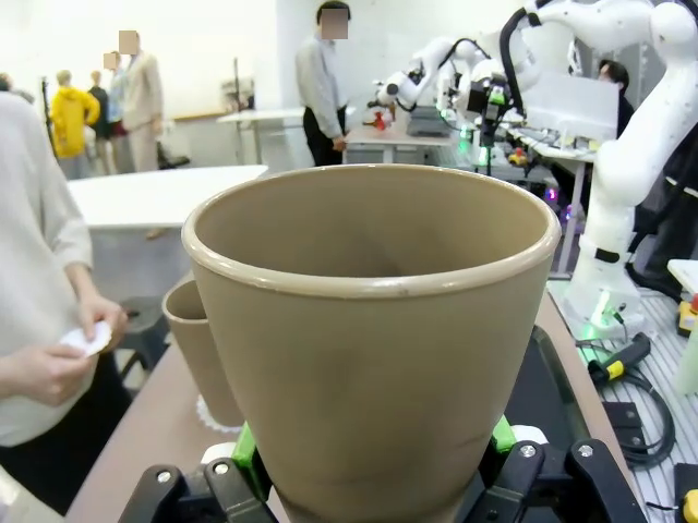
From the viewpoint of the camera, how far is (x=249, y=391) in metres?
0.077

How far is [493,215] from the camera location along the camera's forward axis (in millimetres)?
104

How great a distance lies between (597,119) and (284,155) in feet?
9.269

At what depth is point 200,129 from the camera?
390.1 cm

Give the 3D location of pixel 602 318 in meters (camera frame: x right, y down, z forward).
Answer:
(0.555, 0.110, 0.740)

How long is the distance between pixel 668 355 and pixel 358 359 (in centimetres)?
93.9

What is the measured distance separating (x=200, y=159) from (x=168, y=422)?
13.711 feet

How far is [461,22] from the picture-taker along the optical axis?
4.188 m

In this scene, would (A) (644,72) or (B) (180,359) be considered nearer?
(B) (180,359)

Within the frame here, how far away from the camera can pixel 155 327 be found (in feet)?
4.495

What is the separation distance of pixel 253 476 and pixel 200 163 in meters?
4.498

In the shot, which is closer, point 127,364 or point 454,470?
point 454,470

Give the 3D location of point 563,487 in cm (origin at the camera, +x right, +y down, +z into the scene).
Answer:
(5.6, 5.7, 8.2)

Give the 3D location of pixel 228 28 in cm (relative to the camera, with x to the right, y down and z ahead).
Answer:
(-141.3, -283.8, 398.0)

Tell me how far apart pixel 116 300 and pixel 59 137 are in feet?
7.548

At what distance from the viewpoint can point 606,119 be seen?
171.5 cm

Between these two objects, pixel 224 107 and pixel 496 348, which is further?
pixel 224 107

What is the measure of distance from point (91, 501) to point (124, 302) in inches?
54.07

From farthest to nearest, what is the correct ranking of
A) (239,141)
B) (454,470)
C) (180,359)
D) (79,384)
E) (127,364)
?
(239,141)
(127,364)
(180,359)
(79,384)
(454,470)

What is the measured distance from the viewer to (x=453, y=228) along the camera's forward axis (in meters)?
0.117

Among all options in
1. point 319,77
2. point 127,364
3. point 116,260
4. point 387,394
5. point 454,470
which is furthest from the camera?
point 116,260

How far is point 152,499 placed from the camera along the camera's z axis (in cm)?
7.6

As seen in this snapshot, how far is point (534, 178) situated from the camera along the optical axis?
2039 mm
